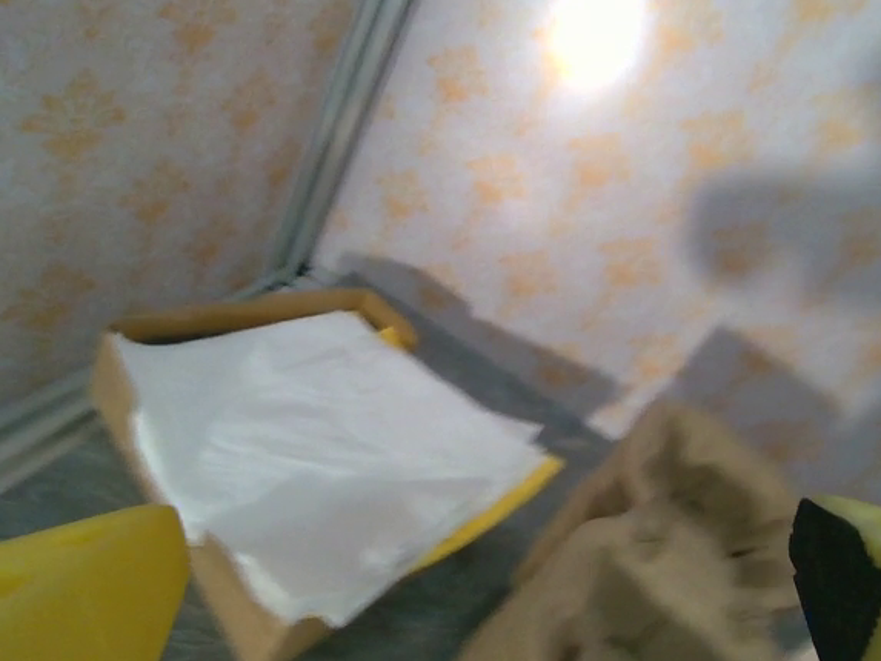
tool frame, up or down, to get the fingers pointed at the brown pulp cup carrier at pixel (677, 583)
down
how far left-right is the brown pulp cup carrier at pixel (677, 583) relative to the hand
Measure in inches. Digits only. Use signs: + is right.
3.1
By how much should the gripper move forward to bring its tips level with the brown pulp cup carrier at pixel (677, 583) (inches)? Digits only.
4.3
